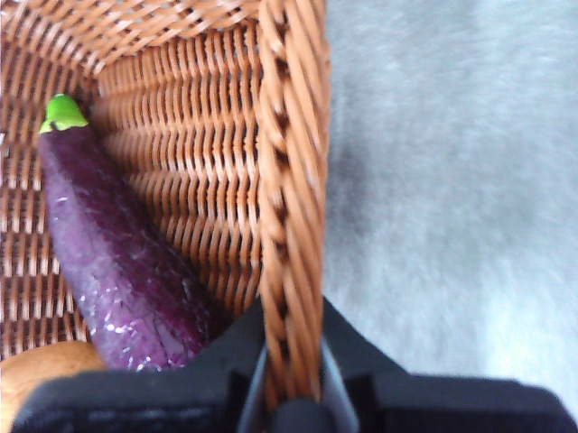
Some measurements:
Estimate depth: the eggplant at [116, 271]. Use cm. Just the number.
16.3
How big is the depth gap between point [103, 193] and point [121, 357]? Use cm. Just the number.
2.4
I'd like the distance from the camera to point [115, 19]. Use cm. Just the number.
19.9
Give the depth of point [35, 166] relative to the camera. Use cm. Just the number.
21.8
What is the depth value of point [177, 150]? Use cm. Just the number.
19.4
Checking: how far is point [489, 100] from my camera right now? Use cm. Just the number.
15.0
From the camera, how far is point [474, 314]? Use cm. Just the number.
15.5
